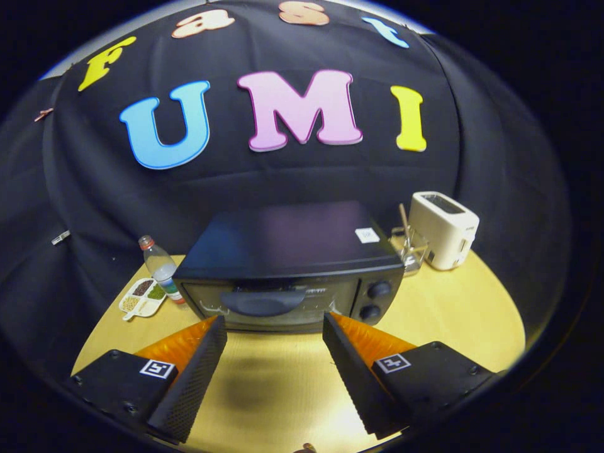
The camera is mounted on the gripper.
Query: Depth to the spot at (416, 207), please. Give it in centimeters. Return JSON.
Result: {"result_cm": 51.1}
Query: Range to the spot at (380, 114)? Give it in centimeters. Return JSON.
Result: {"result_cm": 56.5}
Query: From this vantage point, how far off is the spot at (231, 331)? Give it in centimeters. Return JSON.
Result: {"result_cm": 32.7}
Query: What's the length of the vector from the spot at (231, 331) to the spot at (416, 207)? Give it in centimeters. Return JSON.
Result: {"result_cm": 57.8}
